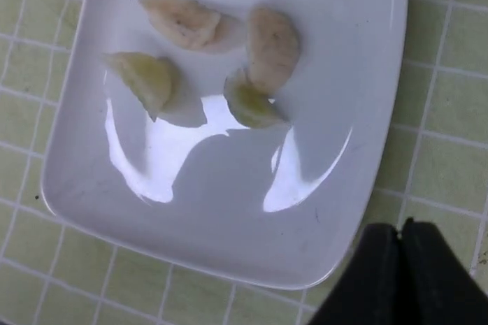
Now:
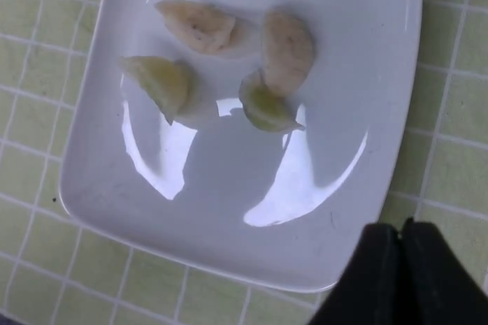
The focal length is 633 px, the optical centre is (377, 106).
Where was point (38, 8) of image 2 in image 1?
[20, 3]
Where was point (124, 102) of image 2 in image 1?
[107, 99]
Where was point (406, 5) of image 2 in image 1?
[392, 2]
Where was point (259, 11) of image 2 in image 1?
[244, 7]
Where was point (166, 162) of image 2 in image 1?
[151, 159]
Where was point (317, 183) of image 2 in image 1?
[302, 179]
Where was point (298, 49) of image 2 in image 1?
[284, 46]
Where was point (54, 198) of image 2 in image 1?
[36, 196]
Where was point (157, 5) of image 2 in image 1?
[141, 1]
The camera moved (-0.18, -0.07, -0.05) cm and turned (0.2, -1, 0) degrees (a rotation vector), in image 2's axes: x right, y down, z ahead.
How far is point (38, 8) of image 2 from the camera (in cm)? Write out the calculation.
Match in image 1: (20, 3)
Lens distortion: small
With the camera's turn undone = (20, 3) rotated by (-0.2, 1, 0) degrees = (35, 6)
Shift in x = 35 - 38 = -3 px, too small to triangulate
Depth ~ 49.6 cm
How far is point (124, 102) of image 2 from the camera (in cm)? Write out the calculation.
Match in image 1: (107, 99)
Lens distortion: small
With the camera's turn undone = (107, 99) rotated by (-0.2, 1, 0) degrees = (120, 101)
Shift in x = 120 - 124 = -4 px, too small to triangulate
Depth ~ 44.9 cm
